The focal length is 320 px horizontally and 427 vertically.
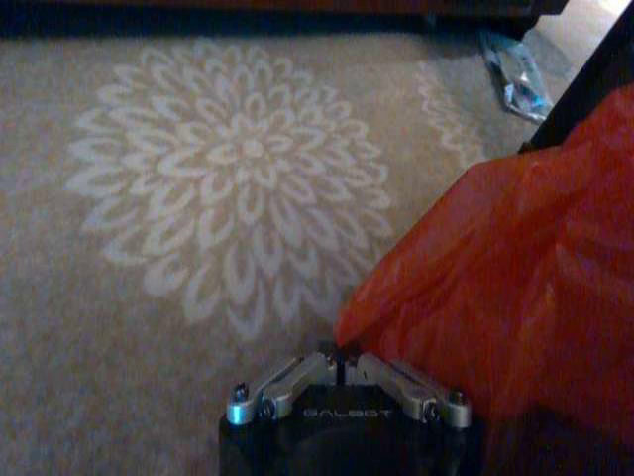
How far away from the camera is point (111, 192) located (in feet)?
1.232

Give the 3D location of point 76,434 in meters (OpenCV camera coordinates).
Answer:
(-0.199, 0.118, 0.260)

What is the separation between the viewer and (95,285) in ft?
1.053

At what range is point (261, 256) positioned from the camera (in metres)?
0.397

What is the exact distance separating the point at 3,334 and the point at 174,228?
160 mm

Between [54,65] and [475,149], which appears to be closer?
[54,65]

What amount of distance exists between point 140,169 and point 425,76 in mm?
651

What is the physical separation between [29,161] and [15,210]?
57 mm

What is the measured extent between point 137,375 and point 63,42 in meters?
0.413

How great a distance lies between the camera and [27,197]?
343 millimetres

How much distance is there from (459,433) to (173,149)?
1.416 ft

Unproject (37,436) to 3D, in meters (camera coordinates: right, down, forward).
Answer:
(-0.224, 0.115, 0.253)

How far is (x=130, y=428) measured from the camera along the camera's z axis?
0.272 meters

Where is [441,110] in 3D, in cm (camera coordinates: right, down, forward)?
(26.6, -21.9, 72.0)

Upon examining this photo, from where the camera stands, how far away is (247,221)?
0.415 m

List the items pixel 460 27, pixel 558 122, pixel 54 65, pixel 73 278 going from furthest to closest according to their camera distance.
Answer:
pixel 460 27 → pixel 558 122 → pixel 54 65 → pixel 73 278

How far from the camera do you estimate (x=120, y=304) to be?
0.319 m

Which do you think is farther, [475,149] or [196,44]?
[475,149]

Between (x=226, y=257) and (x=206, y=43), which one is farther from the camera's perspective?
(x=206, y=43)

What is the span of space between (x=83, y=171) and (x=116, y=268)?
116 millimetres

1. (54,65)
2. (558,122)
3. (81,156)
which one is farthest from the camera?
(558,122)

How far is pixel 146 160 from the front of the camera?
16.32 inches

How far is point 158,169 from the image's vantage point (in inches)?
16.25
